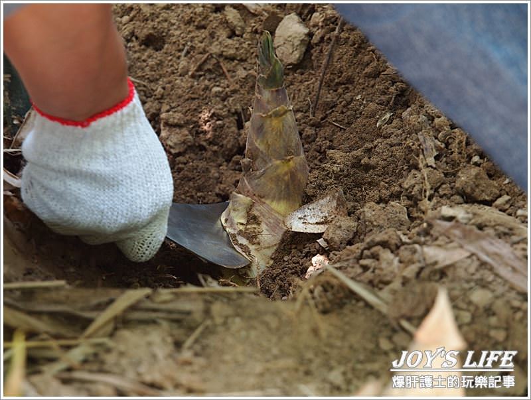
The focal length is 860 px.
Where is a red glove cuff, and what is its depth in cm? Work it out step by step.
Position in the image: (95, 116)
Endpoints: (44, 117), (132, 100)
Apparent size = sqrt((132 - 44)^2 + (117 - 100)^2) = 90 px
Actual size ≈ 6.2 cm
Distance = focal length * actual size / apparent size = 860 * 6.2 / 90 = 59.2 cm
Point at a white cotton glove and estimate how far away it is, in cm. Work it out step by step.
Position in the image: (101, 178)
Endpoints: (32, 127), (166, 227)
Apparent size = sqrt((166 - 32)^2 + (227 - 127)^2) = 167 px
Actual size ≈ 12.0 cm
Distance = focal length * actual size / apparent size = 860 * 12.0 / 167 = 61.8 cm
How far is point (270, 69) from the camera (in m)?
0.74
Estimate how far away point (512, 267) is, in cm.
54.6
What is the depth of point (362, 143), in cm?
82.2
